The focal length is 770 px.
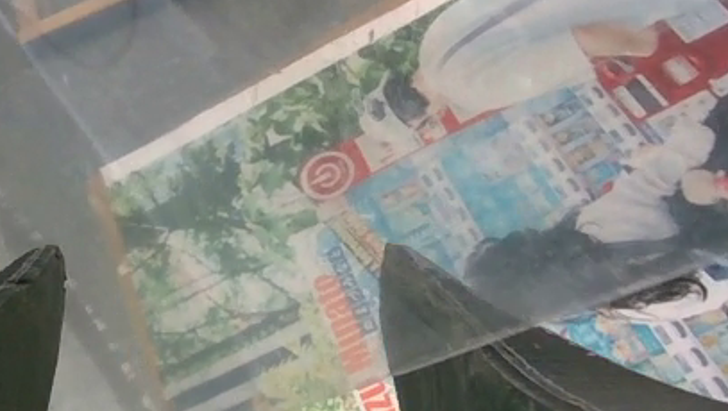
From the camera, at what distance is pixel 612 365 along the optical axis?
9.5 centimetres

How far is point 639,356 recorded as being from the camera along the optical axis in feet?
1.06

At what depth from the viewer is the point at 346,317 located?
36.3 cm

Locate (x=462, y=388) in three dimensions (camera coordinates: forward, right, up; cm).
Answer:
(10.3, 1.2, -2.3)

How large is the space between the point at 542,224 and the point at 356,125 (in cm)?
10.7

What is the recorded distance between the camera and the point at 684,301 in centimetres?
33.0

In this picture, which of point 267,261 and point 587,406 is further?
point 267,261

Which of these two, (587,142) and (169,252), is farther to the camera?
(169,252)

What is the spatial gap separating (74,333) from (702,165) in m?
0.31

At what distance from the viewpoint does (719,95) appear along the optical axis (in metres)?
0.36

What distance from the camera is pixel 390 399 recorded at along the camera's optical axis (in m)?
0.34

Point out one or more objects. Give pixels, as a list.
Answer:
- clear sheet (224, 83)
- clear pane (331, 65)

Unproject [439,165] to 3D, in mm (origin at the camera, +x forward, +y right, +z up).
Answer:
(386, 34, 20)

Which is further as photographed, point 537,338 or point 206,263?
point 206,263

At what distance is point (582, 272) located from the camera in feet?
1.13

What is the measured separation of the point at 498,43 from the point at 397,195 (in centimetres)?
9.6

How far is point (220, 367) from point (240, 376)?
0.01 metres

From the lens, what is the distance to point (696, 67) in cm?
37.4
